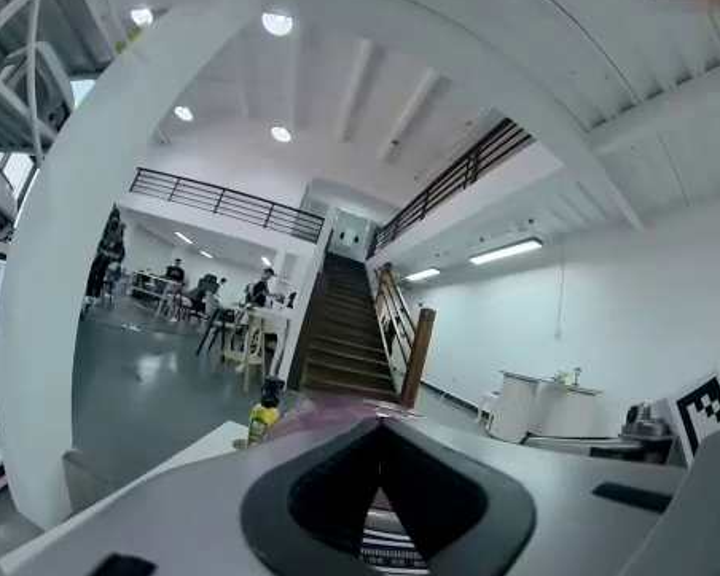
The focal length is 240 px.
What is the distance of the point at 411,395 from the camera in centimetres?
276.8

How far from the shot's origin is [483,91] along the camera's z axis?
3.802 ft

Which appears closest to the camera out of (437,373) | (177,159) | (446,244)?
(446,244)

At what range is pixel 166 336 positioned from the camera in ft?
9.949

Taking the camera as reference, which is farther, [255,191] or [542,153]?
[255,191]

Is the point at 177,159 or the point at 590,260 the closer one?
the point at 590,260

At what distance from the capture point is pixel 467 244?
12.263ft

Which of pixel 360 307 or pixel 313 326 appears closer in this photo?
pixel 313 326

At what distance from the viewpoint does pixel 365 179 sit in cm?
727.3

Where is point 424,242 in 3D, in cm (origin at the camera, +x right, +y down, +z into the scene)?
(102.6, -73.5, 373.5)

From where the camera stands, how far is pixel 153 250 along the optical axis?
6113 mm

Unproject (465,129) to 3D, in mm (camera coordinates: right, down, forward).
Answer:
(2548, -3955, 5037)

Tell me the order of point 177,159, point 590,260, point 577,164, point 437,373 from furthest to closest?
point 177,159 > point 437,373 > point 590,260 > point 577,164

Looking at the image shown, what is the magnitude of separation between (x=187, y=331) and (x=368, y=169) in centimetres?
668.0

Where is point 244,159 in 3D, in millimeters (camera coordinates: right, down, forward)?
(-3414, -3783, 6335)

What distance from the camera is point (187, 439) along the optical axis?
1091 millimetres

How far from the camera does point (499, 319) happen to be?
3242 mm

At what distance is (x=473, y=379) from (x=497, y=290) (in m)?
1.457

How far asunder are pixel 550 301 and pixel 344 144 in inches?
287.80

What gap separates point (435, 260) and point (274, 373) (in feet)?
12.235

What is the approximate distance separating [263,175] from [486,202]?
20.831 ft

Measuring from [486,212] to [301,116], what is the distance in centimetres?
648.4

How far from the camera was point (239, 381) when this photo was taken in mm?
2296
